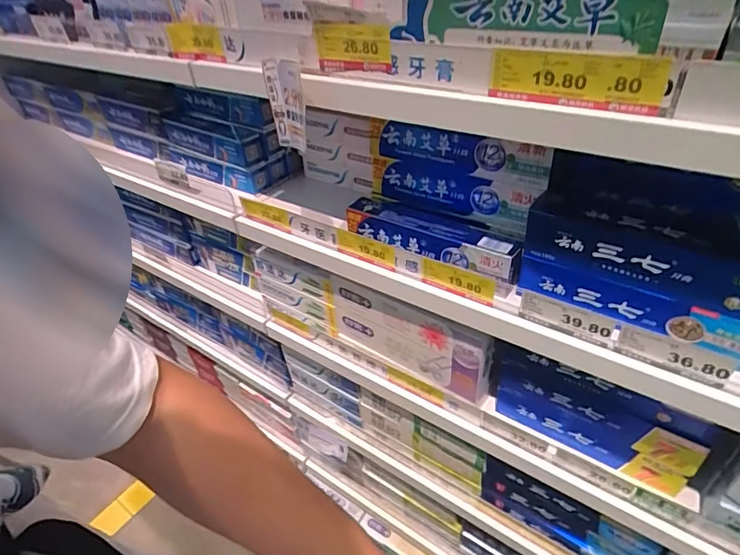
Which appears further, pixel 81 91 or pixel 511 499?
pixel 81 91

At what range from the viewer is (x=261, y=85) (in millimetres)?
510

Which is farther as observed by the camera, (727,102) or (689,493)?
(689,493)

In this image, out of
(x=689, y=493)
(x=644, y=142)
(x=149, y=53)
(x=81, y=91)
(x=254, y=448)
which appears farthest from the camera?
(x=81, y=91)

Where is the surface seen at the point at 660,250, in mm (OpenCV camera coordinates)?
(254, -24, 402)

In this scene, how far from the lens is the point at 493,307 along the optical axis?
1.691 ft

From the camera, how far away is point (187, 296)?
1068mm

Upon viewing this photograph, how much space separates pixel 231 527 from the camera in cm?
39.1

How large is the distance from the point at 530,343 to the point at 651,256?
5.69 inches

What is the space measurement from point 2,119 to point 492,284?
1.261 meters

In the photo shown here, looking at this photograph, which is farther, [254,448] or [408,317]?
[408,317]

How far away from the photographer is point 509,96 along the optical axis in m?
0.375

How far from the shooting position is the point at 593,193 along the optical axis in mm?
465

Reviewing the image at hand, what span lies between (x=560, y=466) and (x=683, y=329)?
25.5cm

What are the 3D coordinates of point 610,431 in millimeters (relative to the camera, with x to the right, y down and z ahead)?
(288, 184, 551)

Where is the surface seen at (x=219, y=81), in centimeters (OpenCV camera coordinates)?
(-18.2, -23.8, 55.7)

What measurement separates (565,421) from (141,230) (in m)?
0.938

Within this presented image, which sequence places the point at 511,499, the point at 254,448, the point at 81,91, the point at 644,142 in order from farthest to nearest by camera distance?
the point at 81,91, the point at 511,499, the point at 254,448, the point at 644,142

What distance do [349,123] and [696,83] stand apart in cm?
44.9

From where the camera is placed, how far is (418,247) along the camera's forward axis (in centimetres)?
55.1

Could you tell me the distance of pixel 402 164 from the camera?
1.869 ft

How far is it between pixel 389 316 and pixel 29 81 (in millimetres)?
1025

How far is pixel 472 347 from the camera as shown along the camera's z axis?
0.573 m
